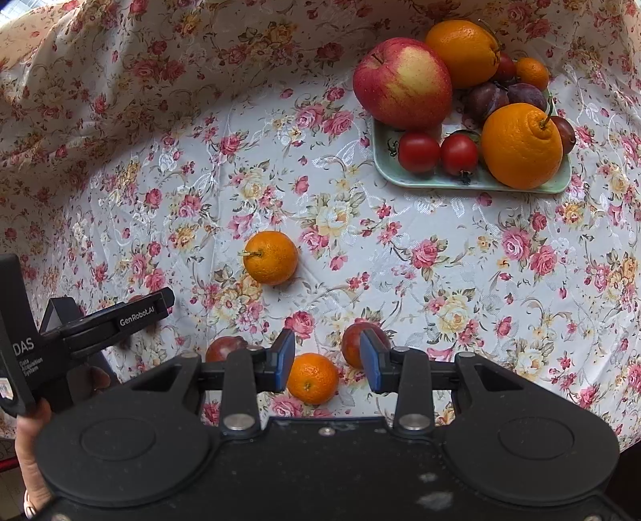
Depth-wise, pixel [119, 368] or pixel [386, 196]: which comes first?
=> Pretty sure it's pixel [386, 196].
Range to pixel [233, 229]? A rough figure will do.
=> Its depth is about 10 inches.
Which has the lower depth value, pixel [98, 97] or pixel [95, 278]?
=> That would be pixel [98, 97].
From where this photo was taken, how far away is pixel [124, 278]? A rough figure will do.
=> 11 inches.
What's the camera depth reading for pixel [398, 344]? A rough figure will do.
=> It's roughly 9 inches from the lens.
